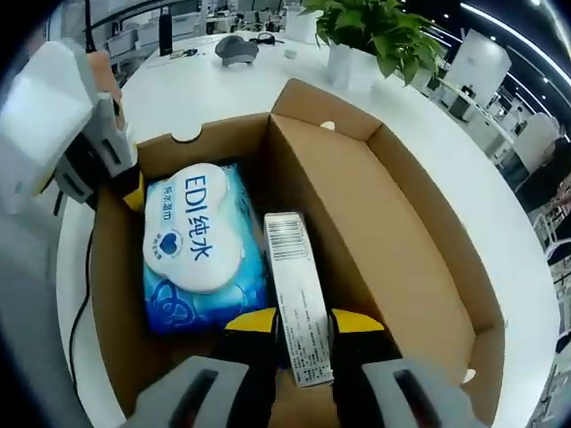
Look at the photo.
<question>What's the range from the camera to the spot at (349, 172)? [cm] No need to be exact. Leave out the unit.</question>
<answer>16</answer>
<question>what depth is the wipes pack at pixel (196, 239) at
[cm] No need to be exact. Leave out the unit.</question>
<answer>13</answer>
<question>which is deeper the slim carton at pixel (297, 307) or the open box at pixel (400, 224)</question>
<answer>open box</answer>
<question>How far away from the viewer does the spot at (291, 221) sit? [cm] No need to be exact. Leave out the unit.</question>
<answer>14</answer>
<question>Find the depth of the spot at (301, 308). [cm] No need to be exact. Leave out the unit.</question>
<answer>11</answer>
